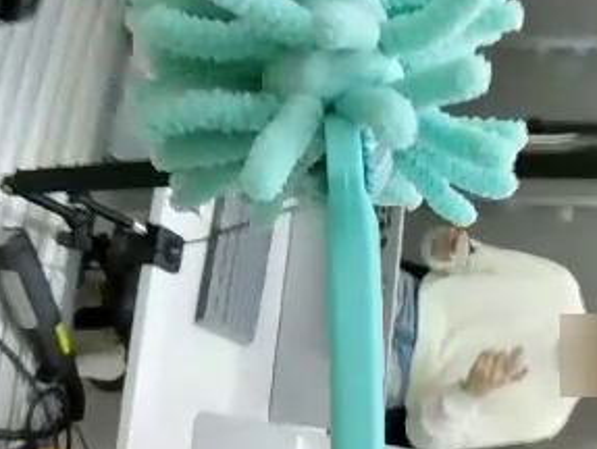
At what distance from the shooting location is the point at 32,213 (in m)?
0.792

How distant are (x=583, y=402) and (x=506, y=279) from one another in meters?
0.978

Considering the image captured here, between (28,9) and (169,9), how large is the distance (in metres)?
0.583

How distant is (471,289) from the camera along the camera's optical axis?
1.703 metres

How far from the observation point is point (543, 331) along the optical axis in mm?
1606

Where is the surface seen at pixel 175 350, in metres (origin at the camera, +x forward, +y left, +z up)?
(0.865, 0.144, -0.145)

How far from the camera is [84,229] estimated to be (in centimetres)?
80.9

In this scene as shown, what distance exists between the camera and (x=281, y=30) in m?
0.140

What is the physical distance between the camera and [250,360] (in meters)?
1.045

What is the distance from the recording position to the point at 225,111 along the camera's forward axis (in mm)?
147

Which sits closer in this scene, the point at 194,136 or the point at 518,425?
the point at 194,136

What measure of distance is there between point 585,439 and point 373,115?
8.271 ft

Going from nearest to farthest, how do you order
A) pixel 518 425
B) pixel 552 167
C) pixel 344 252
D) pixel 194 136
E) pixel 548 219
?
pixel 344 252, pixel 194 136, pixel 552 167, pixel 518 425, pixel 548 219

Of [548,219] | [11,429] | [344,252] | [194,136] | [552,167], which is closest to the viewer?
[344,252]

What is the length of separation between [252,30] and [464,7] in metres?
0.043

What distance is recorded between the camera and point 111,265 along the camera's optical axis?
850 mm

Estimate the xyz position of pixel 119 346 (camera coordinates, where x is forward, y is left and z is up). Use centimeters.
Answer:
(84.4, 20.7, -13.7)

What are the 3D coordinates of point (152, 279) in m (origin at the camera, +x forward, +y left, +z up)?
(0.829, 0.162, -0.060)

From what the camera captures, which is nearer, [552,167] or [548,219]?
[552,167]

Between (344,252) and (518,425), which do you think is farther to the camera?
(518,425)

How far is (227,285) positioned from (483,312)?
2.865 ft

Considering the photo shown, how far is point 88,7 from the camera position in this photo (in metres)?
0.890

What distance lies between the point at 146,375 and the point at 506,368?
38.76 inches
